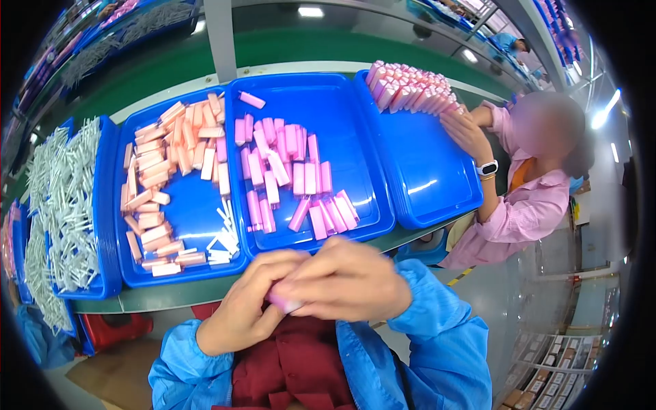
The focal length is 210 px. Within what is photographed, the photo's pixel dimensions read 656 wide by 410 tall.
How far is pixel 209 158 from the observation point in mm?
290

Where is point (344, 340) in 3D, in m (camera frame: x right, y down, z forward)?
(0.035, 0.185, 0.247)

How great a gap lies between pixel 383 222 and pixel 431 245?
893mm

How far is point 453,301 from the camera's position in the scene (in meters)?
0.213

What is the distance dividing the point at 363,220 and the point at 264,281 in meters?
0.215

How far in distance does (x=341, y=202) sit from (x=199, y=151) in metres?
0.244

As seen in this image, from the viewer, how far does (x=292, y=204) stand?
319mm

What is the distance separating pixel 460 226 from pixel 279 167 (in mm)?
733

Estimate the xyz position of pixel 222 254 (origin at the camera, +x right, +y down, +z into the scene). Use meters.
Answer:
(-0.146, 0.070, 0.285)

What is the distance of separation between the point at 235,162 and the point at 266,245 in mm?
134

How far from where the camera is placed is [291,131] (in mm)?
315

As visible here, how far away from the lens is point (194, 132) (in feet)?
0.948

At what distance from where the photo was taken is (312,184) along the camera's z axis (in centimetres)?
32.3

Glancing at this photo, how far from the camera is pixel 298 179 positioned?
32.1 cm

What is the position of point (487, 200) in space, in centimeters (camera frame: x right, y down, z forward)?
(41.4, -1.9, 39.1)

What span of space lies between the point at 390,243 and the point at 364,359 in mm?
220

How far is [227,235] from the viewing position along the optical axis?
293 millimetres

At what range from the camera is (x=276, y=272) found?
18.6 centimetres
